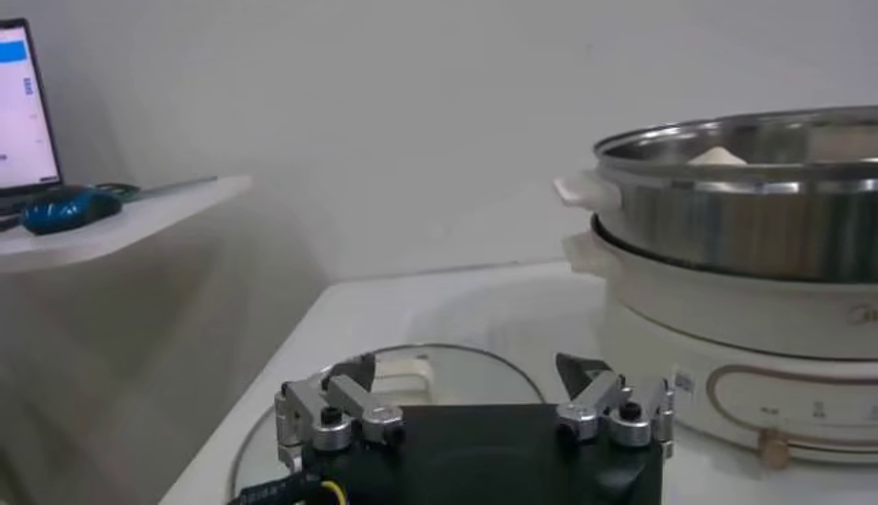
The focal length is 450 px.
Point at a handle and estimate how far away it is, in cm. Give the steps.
Position in the image: (583, 190)
Endpoints: (556, 191), (619, 191)
Apparent size = 619 - 556 = 63 px
Actual size ≈ 5.2 cm
Distance from the camera = focal length · actual size / apparent size = 450 · 5.2 / 63 = 37.1 cm
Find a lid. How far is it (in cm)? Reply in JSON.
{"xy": [406, 367], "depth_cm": 38.7}
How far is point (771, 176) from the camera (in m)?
0.261
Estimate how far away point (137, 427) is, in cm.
92.5
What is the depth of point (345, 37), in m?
0.652
